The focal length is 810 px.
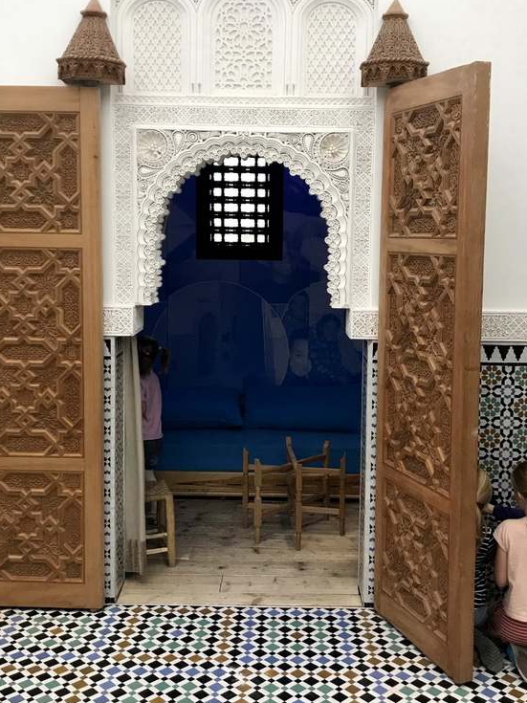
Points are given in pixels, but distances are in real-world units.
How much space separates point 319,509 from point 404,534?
39.1 inches

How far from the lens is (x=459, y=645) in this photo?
2.81 metres

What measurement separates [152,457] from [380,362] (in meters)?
1.38

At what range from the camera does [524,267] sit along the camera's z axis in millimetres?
3170

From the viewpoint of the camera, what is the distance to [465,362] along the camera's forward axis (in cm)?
273

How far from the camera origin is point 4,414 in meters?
3.22

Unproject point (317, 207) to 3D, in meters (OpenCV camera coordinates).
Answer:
(0.37, -1.00, 5.56)

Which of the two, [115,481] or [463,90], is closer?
[463,90]

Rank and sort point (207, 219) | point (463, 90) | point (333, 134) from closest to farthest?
point (463, 90) → point (333, 134) → point (207, 219)

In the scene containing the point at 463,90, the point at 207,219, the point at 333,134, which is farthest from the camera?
the point at 207,219

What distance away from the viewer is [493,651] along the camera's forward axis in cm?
294

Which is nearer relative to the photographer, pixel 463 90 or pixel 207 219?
pixel 463 90

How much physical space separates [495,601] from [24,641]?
5.86 ft

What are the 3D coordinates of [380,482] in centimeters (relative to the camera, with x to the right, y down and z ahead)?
(47, 52, 327)

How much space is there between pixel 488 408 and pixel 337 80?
142 cm

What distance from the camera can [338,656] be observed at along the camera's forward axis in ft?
9.85

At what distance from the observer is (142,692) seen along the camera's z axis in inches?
109

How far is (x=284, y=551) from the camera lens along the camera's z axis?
3959 millimetres

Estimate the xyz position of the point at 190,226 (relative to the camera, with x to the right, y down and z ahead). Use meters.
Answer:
(-0.50, -0.87, 5.59)

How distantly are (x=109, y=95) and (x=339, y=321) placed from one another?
279 centimetres

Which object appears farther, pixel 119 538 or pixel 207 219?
pixel 207 219

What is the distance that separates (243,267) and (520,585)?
322 centimetres

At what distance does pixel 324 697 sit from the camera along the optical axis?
9.01ft
